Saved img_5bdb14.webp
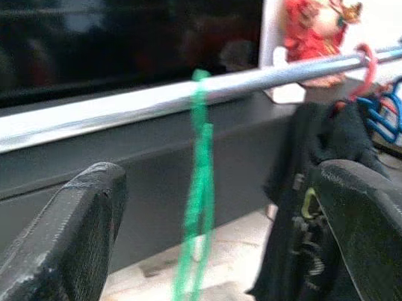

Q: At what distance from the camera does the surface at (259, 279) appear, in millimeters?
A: about 613 mm
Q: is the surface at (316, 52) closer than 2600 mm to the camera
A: yes
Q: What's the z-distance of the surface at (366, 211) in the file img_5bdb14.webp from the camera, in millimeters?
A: about 72 mm
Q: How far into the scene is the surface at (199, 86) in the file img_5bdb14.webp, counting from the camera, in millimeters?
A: about 248 mm
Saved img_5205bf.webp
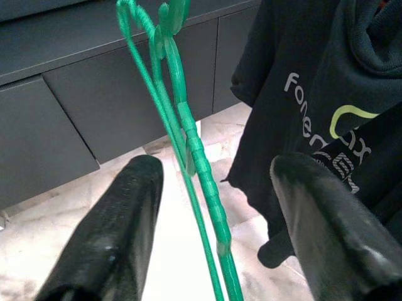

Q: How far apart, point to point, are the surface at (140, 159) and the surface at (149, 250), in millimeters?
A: about 31 mm
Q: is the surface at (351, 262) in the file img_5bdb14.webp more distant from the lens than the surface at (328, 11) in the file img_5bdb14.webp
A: no
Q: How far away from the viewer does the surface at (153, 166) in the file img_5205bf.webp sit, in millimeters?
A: about 85 mm
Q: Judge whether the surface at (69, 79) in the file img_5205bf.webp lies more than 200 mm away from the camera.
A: yes
